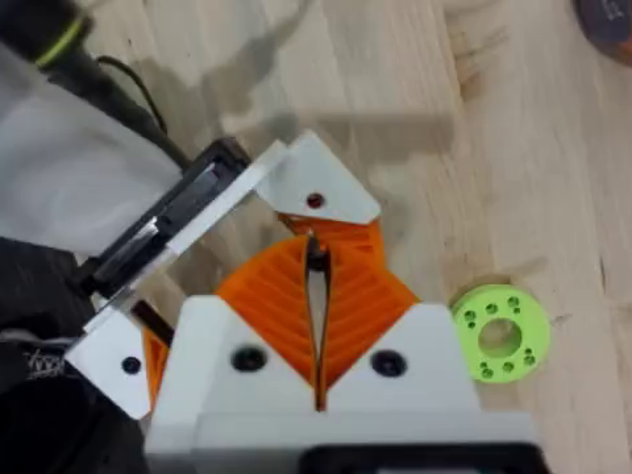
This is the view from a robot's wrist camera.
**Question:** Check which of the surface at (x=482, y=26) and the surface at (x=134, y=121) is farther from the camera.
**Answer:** The farther one is the surface at (x=482, y=26).

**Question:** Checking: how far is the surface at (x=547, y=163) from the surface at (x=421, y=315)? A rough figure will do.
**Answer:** Best guess: 31 cm.

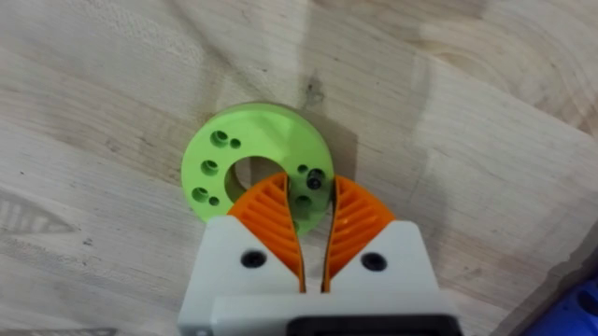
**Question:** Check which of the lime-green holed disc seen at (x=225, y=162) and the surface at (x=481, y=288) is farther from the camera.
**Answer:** The farther one is the surface at (x=481, y=288).

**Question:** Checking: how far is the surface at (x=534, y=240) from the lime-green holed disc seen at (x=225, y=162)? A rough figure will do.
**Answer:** Best guess: 22 cm.

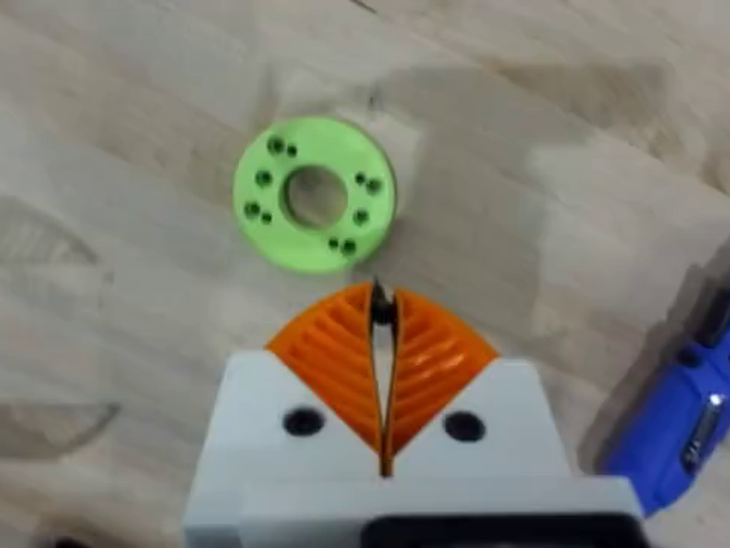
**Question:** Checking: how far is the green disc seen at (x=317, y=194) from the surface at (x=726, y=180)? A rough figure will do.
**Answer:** Best guess: 23 cm.

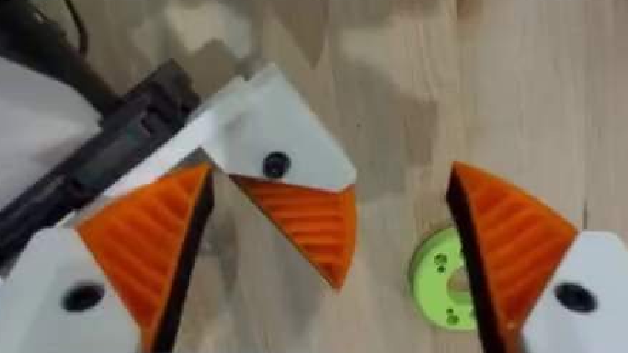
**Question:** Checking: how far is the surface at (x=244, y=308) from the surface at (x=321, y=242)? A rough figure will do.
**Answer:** Best guess: 23 cm.

